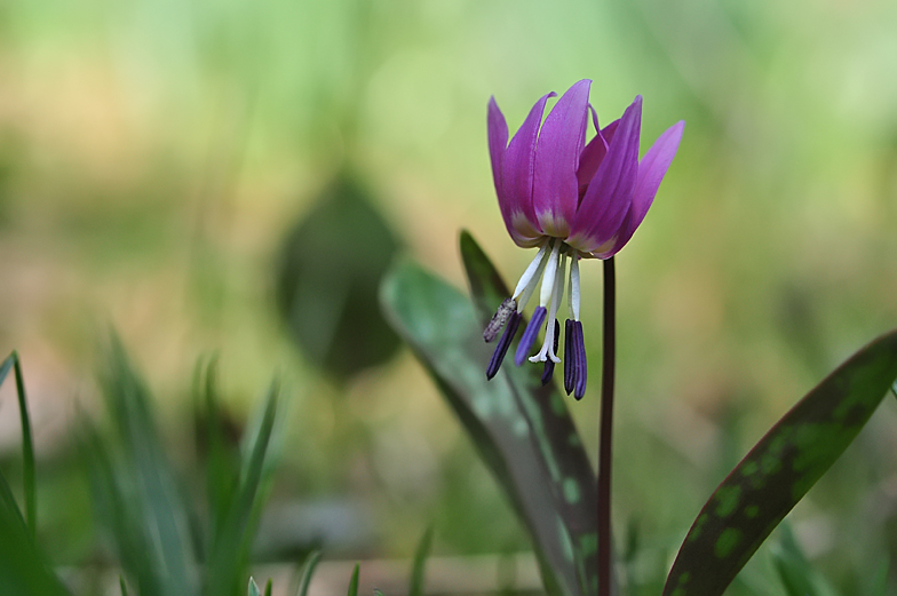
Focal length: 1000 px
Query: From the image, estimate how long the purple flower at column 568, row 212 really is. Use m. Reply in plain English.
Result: The true length of the purple flower at column 568, row 212, not its pixel size, is 0.050 m.
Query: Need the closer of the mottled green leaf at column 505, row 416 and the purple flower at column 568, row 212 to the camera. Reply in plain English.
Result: Between the mottled green leaf at column 505, row 416 and the purple flower at column 568, row 212, the one that comes first in depth is the purple flower.
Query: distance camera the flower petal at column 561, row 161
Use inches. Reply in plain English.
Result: In this image, the depth of the flower petal at column 561, row 161 is roughly 6.4 in.
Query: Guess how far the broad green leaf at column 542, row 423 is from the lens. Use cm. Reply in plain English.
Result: The z-distance from the camera to the broad green leaf at column 542, row 423 is 19.2 cm.
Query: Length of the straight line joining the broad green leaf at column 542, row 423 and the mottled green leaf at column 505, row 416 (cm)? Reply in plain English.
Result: The actual distance between the broad green leaf at column 542, row 423 and the mottled green leaf at column 505, row 416 is close to 1.1 cm.
